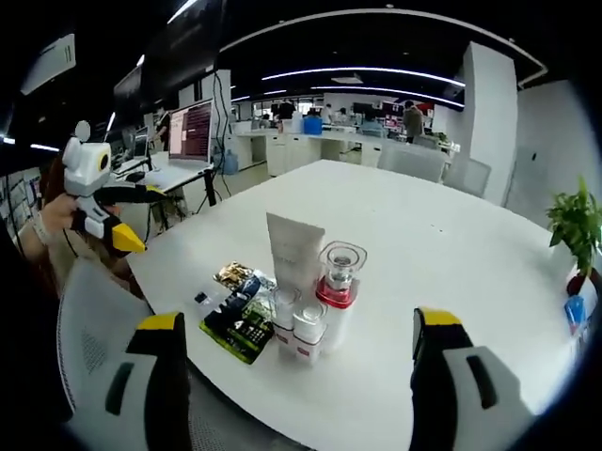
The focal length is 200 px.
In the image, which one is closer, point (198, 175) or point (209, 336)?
point (209, 336)

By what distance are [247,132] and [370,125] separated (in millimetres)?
2251

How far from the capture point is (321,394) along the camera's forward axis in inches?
6.94

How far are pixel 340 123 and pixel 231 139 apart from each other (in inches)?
111.24

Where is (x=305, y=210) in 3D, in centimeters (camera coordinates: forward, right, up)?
(59.4, 1.8, 4.2)

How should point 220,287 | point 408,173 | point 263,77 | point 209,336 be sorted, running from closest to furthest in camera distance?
point 209,336 < point 220,287 < point 408,173 < point 263,77

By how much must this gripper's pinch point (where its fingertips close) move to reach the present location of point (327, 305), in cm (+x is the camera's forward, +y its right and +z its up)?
(4.5, 1.5, -2.0)

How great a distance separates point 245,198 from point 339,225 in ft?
1.172

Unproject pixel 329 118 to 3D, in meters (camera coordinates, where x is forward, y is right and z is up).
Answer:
(4.753, 0.822, 2.862)

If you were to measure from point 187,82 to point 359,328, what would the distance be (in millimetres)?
755

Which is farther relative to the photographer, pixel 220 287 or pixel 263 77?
pixel 263 77

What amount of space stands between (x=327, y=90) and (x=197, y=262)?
6117 mm

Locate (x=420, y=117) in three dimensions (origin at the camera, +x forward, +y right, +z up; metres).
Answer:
(2.837, 2.314, 2.039)

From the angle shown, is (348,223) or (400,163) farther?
(400,163)

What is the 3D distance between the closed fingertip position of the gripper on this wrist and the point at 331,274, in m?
0.045

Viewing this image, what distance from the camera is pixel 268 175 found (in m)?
3.296

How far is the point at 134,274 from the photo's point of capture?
34.1cm

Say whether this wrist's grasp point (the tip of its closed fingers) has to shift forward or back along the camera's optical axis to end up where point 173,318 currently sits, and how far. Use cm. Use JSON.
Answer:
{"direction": "back", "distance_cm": 4.6}

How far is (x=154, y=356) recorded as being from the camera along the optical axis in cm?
5.5

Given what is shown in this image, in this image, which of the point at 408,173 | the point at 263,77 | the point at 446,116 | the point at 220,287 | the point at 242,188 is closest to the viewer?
the point at 220,287

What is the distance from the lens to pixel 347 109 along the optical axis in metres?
4.850

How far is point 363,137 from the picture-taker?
263.8 cm

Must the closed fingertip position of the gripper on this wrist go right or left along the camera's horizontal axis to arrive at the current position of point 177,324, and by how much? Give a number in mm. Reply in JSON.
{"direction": "left", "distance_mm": 74}

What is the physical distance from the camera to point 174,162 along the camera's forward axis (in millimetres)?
701

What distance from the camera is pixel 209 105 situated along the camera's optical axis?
0.513 metres

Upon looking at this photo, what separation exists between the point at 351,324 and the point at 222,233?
0.385 metres

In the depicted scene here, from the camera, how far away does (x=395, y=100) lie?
13.911 ft
